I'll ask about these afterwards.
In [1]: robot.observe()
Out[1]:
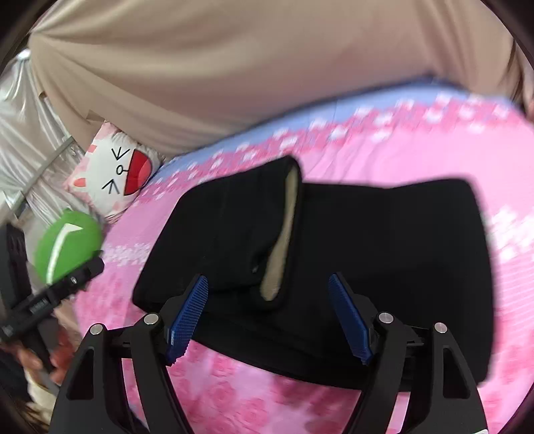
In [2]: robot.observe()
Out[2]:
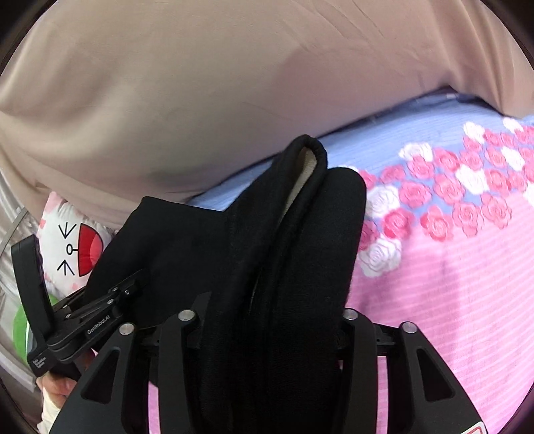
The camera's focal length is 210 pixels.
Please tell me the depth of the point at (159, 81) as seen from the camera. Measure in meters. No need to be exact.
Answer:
Roughly 0.15 m.
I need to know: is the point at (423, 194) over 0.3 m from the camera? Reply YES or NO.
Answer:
NO.
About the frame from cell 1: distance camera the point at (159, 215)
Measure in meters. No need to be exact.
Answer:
Roughly 0.42 m.
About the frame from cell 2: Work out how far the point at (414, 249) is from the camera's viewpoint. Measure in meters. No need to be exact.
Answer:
Roughly 0.13 m.
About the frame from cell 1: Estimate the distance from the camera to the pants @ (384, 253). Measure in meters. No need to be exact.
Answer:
Roughly 0.15 m.
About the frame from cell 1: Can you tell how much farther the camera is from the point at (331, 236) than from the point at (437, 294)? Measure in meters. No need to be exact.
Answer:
Roughly 0.08 m.
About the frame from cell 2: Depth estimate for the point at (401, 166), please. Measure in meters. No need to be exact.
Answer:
Roughly 0.18 m.
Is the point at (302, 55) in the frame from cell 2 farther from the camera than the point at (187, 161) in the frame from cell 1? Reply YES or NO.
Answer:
NO.
